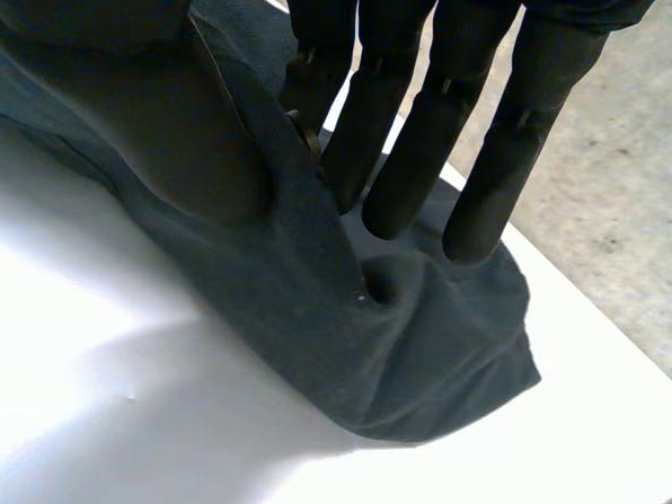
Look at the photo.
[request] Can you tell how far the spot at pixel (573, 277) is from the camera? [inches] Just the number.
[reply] 24.6
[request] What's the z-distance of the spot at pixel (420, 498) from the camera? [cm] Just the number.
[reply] 19.4
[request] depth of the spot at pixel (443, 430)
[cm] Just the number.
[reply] 22.7
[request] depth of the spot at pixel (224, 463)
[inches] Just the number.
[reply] 6.2
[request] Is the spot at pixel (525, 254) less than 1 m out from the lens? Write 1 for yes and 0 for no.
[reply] 1
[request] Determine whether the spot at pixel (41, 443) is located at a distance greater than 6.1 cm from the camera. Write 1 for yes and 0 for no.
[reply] 1
